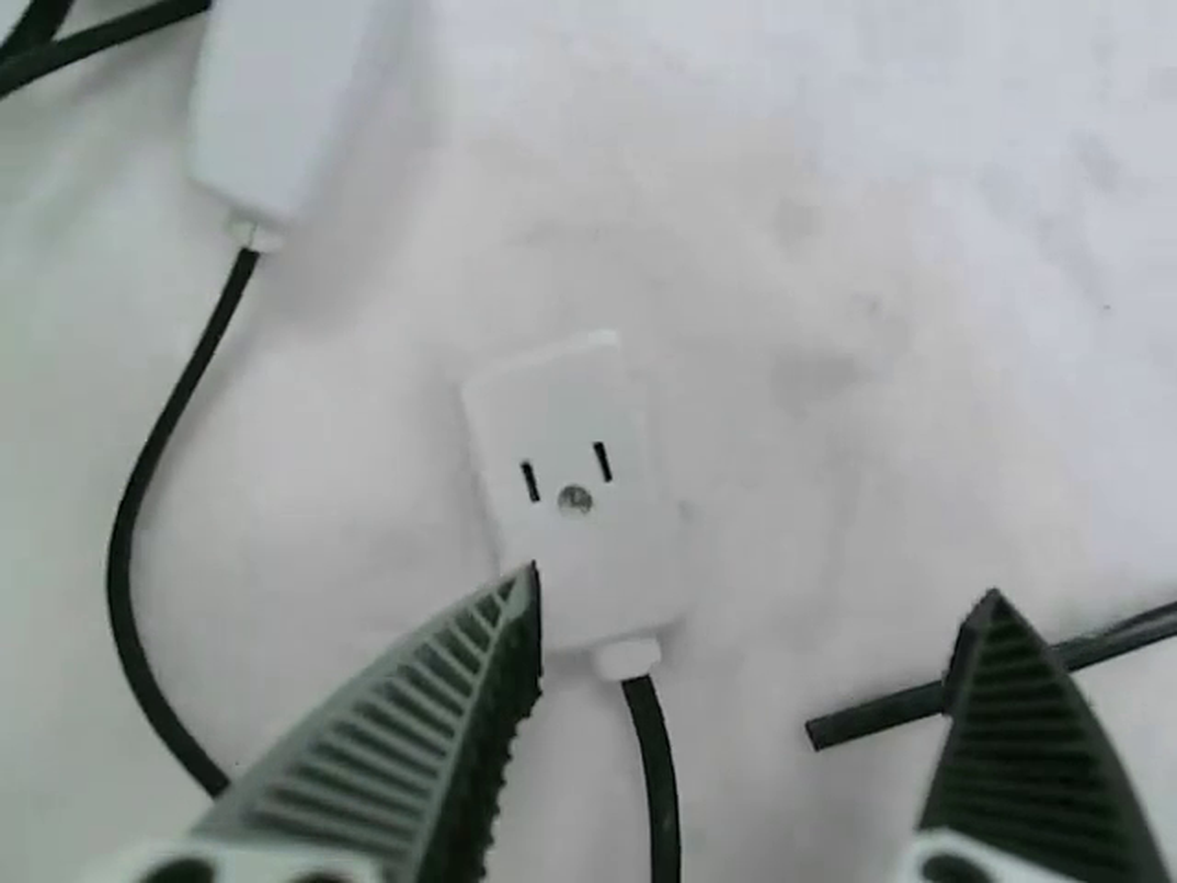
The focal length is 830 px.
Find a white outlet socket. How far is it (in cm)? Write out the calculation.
Location: (578, 504)
Edges: (529, 353), (617, 637)
Apparent span = √((617 − 529)² + (637 − 353)²) = 297 px
Actual span ≈ 5.1 cm
Distance from the camera = focal length × actual span ÷ apparent span = 830 × 5.1 ÷ 297 = 14.3 cm
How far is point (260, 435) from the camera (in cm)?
14.2
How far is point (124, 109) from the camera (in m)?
0.134
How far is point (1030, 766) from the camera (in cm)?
8.9
